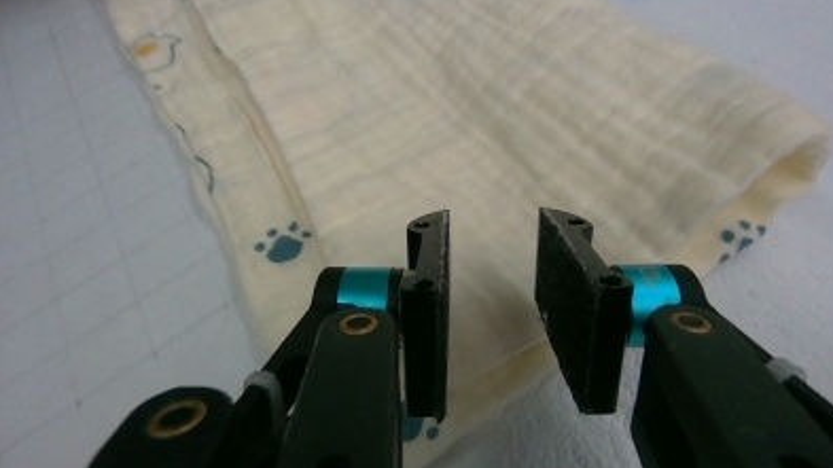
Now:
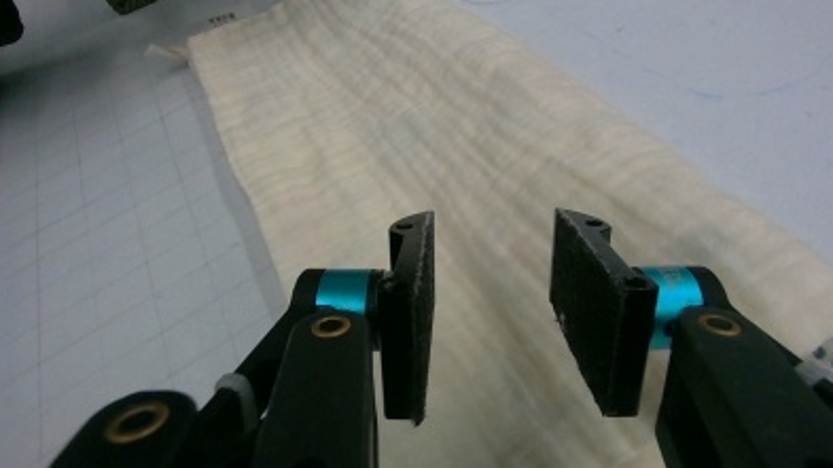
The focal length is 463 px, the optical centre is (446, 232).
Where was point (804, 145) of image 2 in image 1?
[724, 44]
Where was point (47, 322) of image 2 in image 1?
out of view
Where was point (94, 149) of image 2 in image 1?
out of view
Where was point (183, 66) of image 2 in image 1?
out of view
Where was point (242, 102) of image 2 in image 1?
[145, 17]
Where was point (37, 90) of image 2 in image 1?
out of view
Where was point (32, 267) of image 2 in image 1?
out of view
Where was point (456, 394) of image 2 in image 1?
hidden
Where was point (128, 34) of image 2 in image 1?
out of view
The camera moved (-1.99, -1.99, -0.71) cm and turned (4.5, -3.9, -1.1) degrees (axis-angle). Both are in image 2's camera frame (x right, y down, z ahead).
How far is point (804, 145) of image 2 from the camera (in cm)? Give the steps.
Same point in image 1: (724, 44)
Lens distortion: small
With the camera's turn undone = (724, 44) rotated by (-4.5, 3.9, 1.1) degrees = (763, 84)
Disparity in y = 84 - 145 = -61 px
Pixels from centre = 84 - 232 = -148 px
Depth = (focal length * move down - pixels from centre * move ahead) / disparity = (463 * (-1.99) - (-148) * (-0.71)) / (-61) = (-921.37 - 105.08) / (-61) = -1026.45 / (-61) = 16.8 cm
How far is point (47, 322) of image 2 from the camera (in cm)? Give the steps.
Same point in image 1: out of view, so can't triangulate
Depth by eye ~ 19.0 cm
